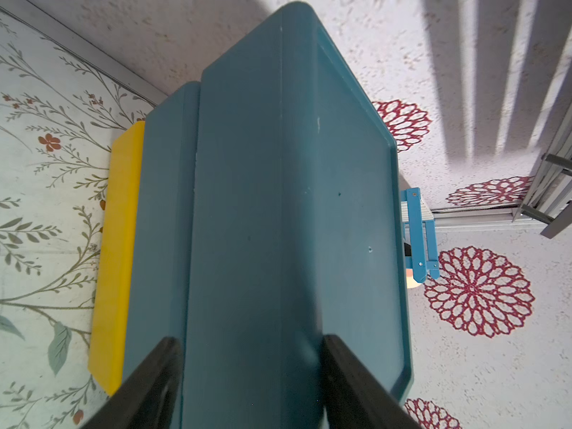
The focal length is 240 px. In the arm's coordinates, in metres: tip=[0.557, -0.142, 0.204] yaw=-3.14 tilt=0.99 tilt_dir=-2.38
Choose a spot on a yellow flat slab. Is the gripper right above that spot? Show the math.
Yellow flat slab: pixel (118, 260)
Where the gripper would land: (255, 347)
Error right in the image ≈ -0.006 m
Error up in the image ≈ 0.029 m
Image right, in the arm's axes = (cos(yaw), sin(yaw)) = (cos(-3.14), sin(-3.14)) = (-1.000, -0.002)
Image up, in the arm's axes = (-sin(yaw), cos(yaw)) = (0.002, -1.000)
Move = error right · image right + error up · image up = -0.006 · (-1.000, -0.002) + 0.029 · (0.002, -1.000) = (0.006, -0.029) m
New position = tip + move = (0.557, -0.142) + (0.006, -0.029) = (0.563, -0.171) m
Distance to move = √(0.006² + (-0.029)²) = 0.030 m
Lined up (within 0.02 m)? 0.030 ≥ 0.02, so no
